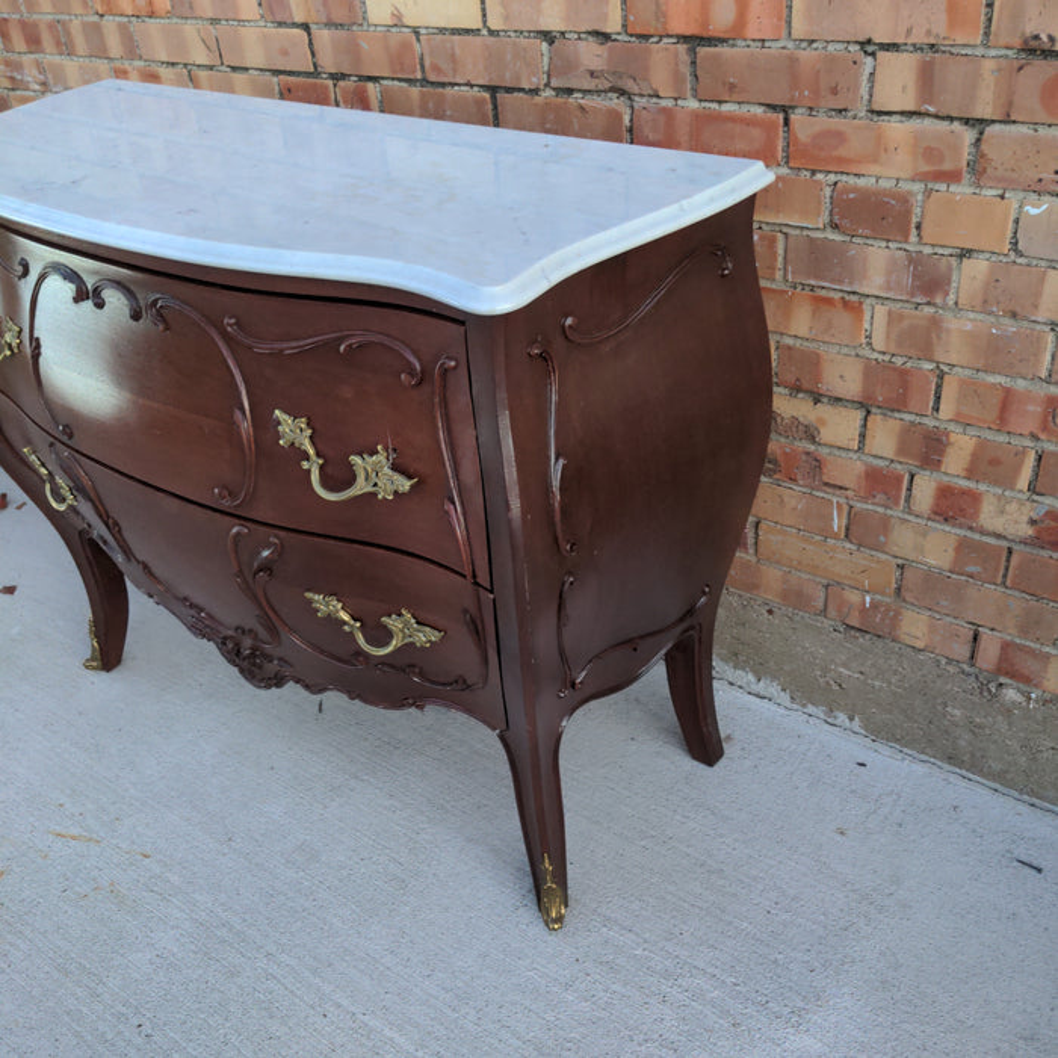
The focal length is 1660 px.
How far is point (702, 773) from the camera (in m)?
2.36
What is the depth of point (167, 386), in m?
1.94
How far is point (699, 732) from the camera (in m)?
2.33
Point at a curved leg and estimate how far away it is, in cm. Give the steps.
Location: (541, 815)
Endpoints: (526, 730), (556, 928)
Span in the image = sqrt((556 - 526)^2 + (928 - 730)^2) = 200 px
Actual span ≈ 24.8 cm
Distance = focal length * actual span / span in the image = 1660 * 24.8 / 200 = 205.8 cm
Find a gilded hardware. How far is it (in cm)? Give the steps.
Location: (361, 464)
Endpoints: (277, 428), (405, 491)
Span in the image = sqrt((405 - 277)^2 + (491 - 428)^2) = 143 px
Actual span ≈ 15.8 cm
Distance = focal length * actual span / span in the image = 1660 * 15.8 / 143 = 183.4 cm
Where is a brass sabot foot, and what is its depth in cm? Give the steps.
Location: (552, 898)
Endpoints: (546, 854), (555, 928)
Span in the image = sqrt((555 - 546)^2 + (928 - 854)^2) = 75 px
Actual span ≈ 9.5 cm
Distance = focal length * actual span / span in the image = 1660 * 9.5 / 75 = 210.3 cm
